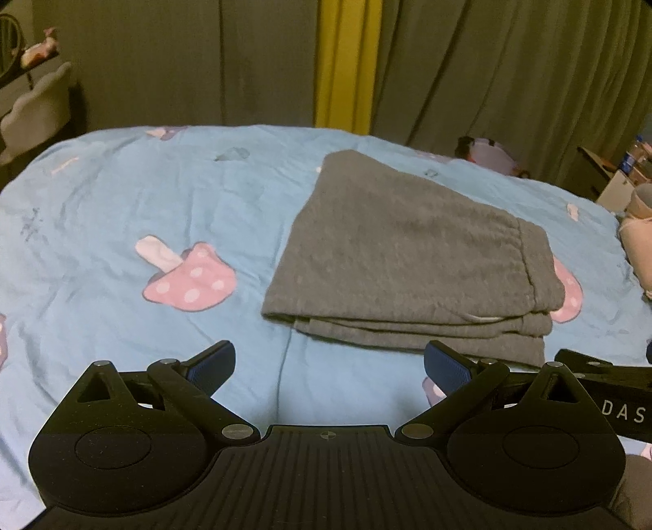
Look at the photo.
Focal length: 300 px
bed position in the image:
x=143, y=212
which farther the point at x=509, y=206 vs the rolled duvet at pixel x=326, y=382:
Not visible.
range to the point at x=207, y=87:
97.7 cm.
